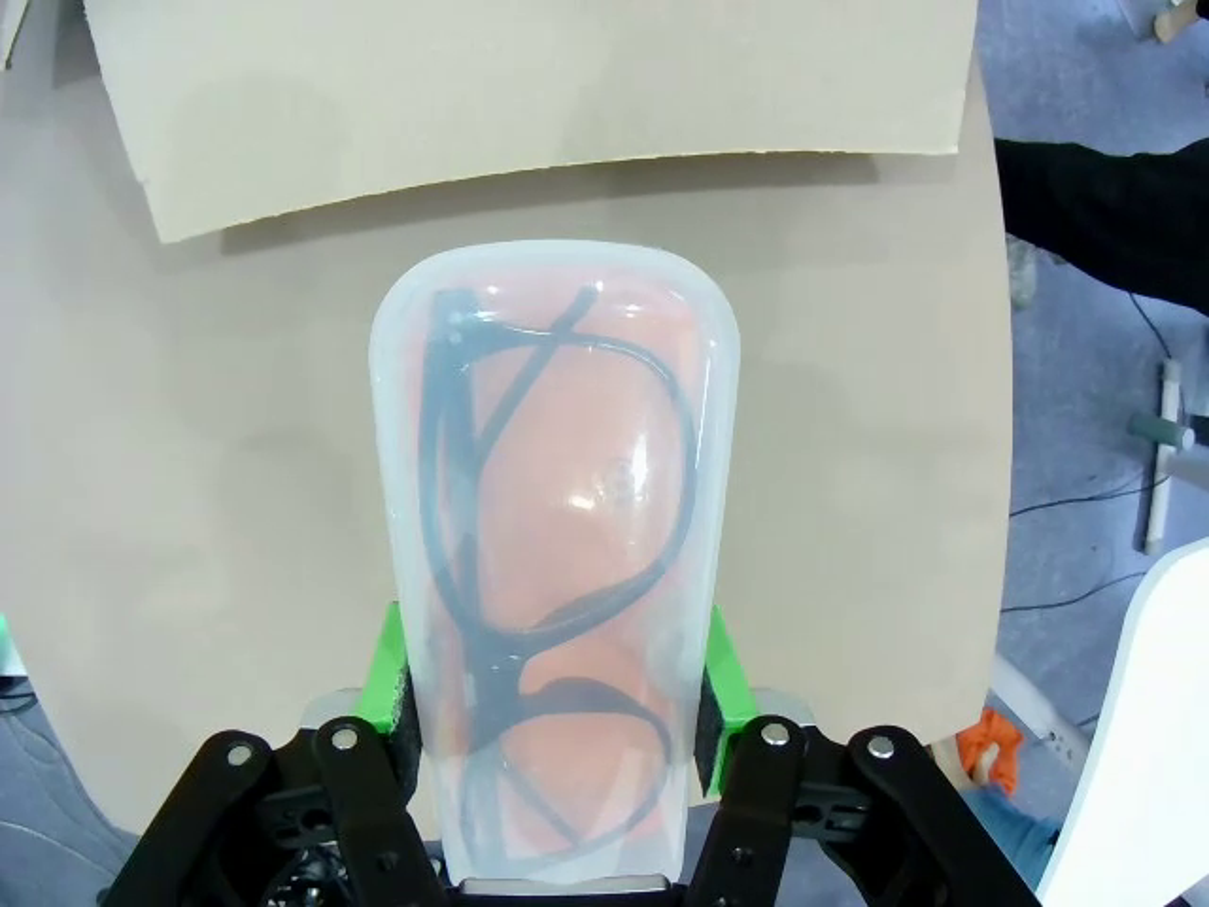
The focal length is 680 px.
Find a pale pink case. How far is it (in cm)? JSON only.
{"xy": [552, 475], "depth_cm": 10.7}
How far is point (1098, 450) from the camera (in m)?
1.35
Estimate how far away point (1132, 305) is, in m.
1.26
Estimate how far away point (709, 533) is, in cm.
11.3
